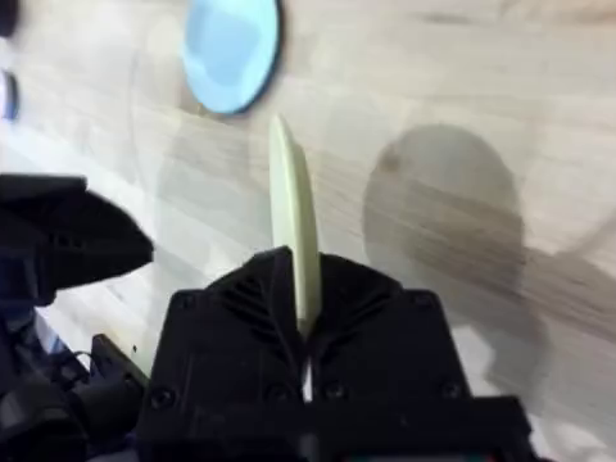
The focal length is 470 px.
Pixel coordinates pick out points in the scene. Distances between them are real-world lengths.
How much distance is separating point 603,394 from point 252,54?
1.009ft

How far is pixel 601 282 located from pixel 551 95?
92mm

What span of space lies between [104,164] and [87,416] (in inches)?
10.69

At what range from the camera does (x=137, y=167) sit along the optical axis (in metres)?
0.492

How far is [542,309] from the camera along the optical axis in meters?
0.240

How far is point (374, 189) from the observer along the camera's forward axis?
0.984 ft

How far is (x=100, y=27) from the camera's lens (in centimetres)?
51.9

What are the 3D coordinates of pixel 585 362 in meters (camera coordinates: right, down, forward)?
(0.134, 0.064, 0.230)

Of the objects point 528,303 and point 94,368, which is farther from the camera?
point 94,368

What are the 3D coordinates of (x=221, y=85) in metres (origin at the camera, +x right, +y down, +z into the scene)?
(-0.071, -0.119, 0.381)

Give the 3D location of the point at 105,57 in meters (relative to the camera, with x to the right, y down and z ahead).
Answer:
(-0.226, -0.195, 0.519)

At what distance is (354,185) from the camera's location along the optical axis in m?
0.310

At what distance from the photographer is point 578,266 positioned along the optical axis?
22.8 centimetres

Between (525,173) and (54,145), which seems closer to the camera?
(525,173)

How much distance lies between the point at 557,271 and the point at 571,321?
2.5 centimetres

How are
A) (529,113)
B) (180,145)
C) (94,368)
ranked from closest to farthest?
1. (529,113)
2. (180,145)
3. (94,368)

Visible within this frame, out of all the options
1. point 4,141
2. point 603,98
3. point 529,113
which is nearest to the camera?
point 603,98

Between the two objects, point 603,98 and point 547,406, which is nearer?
point 603,98

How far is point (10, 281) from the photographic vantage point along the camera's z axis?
233 millimetres

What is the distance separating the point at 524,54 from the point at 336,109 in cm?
11.9

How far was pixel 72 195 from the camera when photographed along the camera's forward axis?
0.926ft

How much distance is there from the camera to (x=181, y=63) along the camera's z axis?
16.75 inches

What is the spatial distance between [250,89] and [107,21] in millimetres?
265
